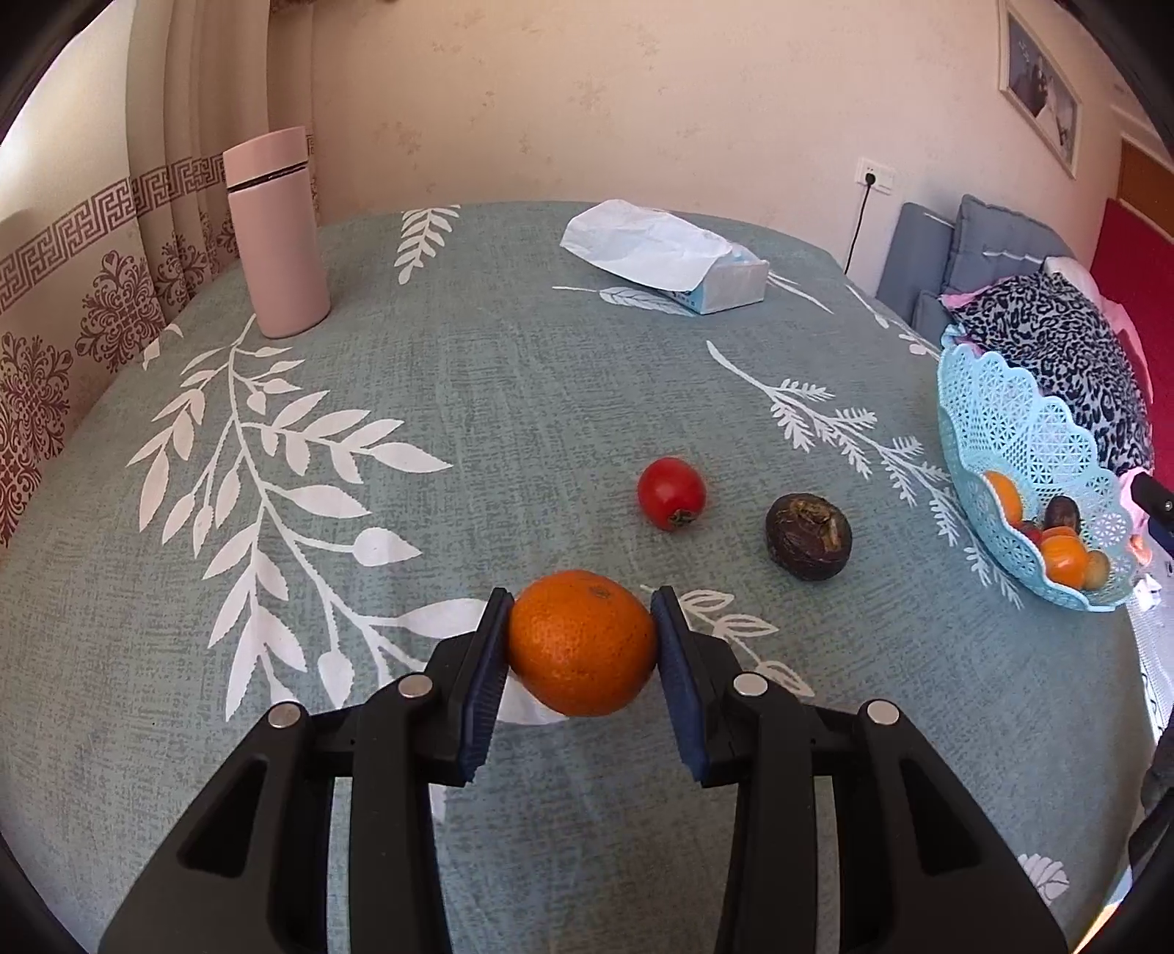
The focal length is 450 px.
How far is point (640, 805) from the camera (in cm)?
11.1
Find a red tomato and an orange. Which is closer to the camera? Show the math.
Red tomato: pixel (672, 492), depth ≈ 17.4 cm
Orange: pixel (582, 643), depth ≈ 9.6 cm
Compare the depths: 9.6 < 17.4
Closer to the camera: orange
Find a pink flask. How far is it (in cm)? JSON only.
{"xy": [277, 232], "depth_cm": 22.5}
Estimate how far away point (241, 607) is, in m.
0.138
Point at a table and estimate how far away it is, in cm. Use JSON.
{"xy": [456, 382], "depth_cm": 24.1}
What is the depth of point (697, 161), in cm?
88.2
